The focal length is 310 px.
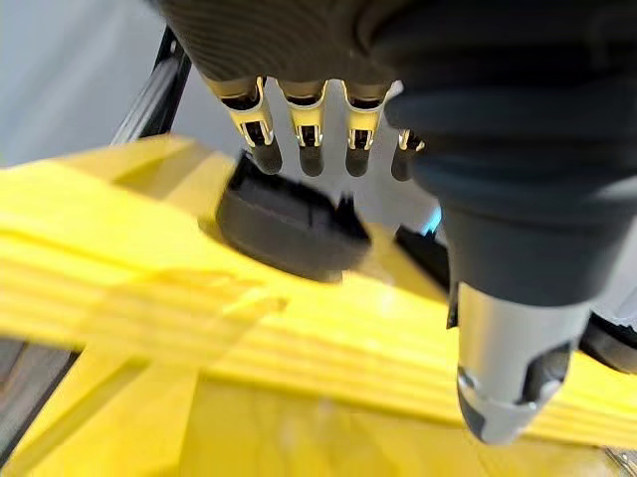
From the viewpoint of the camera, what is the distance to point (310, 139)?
20.7 cm

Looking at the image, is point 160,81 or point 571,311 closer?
point 571,311

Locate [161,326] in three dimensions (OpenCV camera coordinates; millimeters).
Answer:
(-82, 36, 158)

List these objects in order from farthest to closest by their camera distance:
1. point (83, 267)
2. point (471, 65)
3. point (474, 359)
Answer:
point (83, 267) > point (474, 359) > point (471, 65)

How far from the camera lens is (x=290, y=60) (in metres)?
0.08

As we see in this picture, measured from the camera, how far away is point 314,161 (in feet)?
0.73

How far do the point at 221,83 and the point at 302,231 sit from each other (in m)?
0.11

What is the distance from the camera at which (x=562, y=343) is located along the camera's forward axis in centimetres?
6.8

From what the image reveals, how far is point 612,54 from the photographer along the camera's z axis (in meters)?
0.04

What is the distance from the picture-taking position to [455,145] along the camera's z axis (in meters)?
0.06

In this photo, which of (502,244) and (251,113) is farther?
(251,113)

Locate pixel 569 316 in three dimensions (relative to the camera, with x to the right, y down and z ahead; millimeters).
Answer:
(50, 12, 64)

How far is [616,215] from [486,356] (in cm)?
4.1

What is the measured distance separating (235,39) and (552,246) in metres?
0.08

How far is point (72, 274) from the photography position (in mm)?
138

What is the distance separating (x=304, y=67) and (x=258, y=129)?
0.08 metres

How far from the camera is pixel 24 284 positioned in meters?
0.14

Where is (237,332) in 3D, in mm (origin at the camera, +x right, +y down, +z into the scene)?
(-48, 42, 170)

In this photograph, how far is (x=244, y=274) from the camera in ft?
0.63

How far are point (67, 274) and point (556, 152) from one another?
0.573 ft

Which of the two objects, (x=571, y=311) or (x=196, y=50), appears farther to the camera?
(x=196, y=50)

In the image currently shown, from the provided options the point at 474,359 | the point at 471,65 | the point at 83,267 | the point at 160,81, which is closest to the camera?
the point at 471,65
